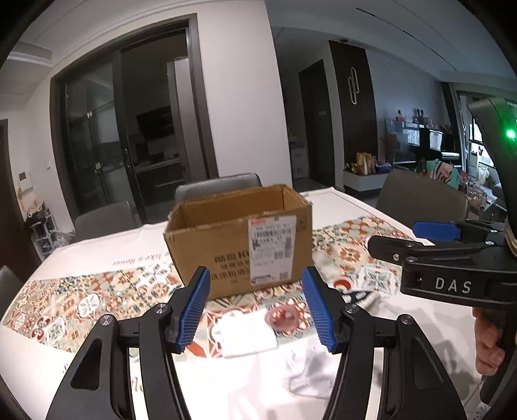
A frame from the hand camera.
If the pink scrunchie rested centered on top of the open cardboard box at 239,239, would it hide the open cardboard box at 239,239 from a camera looking straight down? No.
A helper must lay a rope straight from the camera to one object. Which requires the shortest rope, the pink scrunchie or the white face mask? The white face mask.
Which of the white face mask or the pink scrunchie would a ball rolled straight from the camera at constant speed take longer to hit, if aimed at each in turn? The pink scrunchie.
